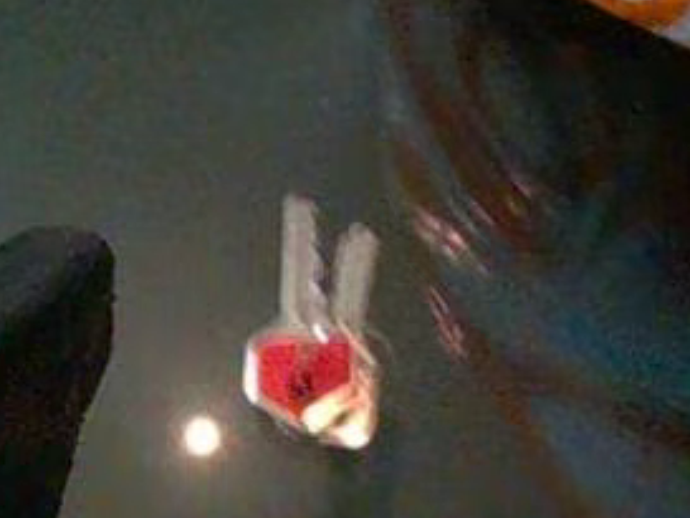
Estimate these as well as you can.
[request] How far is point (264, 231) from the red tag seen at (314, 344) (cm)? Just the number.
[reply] 3.6
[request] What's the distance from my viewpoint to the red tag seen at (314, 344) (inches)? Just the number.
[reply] 8.2
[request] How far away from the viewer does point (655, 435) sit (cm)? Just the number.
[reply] 20.8
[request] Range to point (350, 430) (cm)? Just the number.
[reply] 20.9
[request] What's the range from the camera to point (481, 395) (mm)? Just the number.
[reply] 214
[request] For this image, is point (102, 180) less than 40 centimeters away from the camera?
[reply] yes
